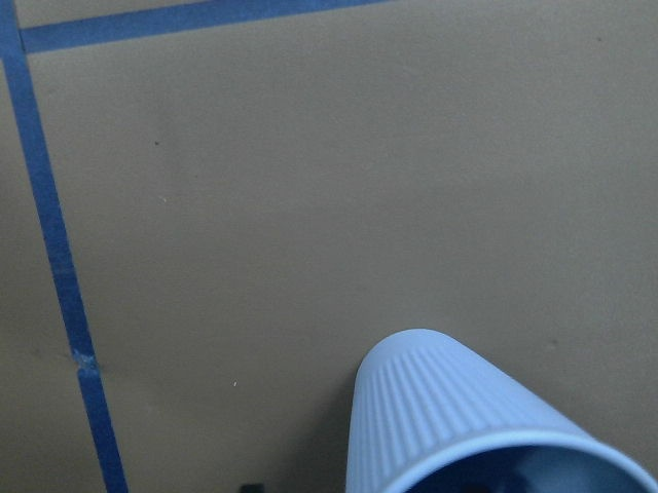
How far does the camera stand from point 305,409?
0.216 m

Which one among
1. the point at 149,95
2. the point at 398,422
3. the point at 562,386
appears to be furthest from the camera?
the point at 562,386

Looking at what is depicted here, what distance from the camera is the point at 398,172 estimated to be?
201 mm

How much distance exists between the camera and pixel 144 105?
19.4 centimetres

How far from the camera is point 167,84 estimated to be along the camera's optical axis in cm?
19.3

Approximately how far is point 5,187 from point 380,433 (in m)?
0.179

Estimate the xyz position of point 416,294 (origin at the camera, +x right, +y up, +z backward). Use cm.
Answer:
(3.8, -2.0, -20.9)

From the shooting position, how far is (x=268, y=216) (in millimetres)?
202

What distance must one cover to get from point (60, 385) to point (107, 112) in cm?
12.1

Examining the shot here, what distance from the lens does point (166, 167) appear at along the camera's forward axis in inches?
7.79

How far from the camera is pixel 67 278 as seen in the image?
8.03 inches

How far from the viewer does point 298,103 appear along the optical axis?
19.5 centimetres

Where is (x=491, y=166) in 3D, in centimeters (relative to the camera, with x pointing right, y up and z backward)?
(6.8, 3.5, -20.2)

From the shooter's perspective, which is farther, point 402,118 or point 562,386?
point 562,386

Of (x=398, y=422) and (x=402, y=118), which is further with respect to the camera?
(x=402, y=118)

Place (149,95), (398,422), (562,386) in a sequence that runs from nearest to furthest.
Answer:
(398,422) < (149,95) < (562,386)

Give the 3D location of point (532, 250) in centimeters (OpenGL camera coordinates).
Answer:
(8.8, 0.0, -20.8)

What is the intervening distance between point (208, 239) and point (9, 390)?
0.369 ft

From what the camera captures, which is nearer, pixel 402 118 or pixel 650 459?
pixel 402 118

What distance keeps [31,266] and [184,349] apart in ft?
0.241

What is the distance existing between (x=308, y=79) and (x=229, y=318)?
106mm

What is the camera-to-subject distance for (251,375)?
0.213 m

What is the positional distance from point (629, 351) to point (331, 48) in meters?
0.187
